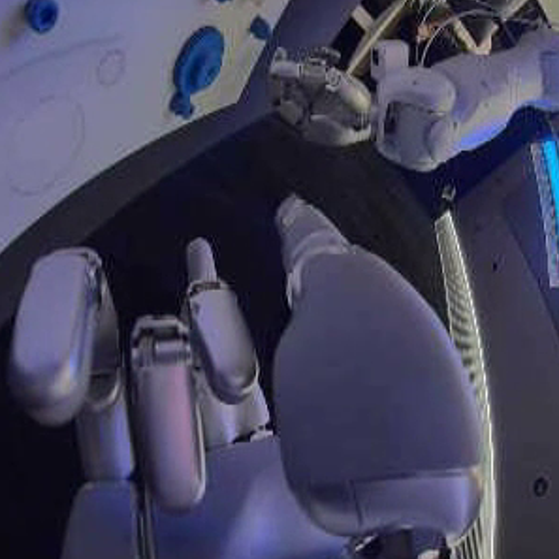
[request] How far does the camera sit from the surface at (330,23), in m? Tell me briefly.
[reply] The camera sees the surface at (330,23) at a depth of 0.459 metres.
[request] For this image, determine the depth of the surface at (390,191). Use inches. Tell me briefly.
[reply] From the viewpoint of this photo, the surface at (390,191) is 77.2 inches away.
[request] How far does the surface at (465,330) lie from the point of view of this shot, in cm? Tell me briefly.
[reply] Seen from the camera, the surface at (465,330) lies at a depth of 162.7 centimetres.
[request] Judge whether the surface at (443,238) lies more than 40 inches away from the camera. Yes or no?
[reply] Yes
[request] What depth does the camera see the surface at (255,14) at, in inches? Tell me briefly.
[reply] The z-distance from the camera to the surface at (255,14) is 9.1 inches.
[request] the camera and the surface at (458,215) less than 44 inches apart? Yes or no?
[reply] No
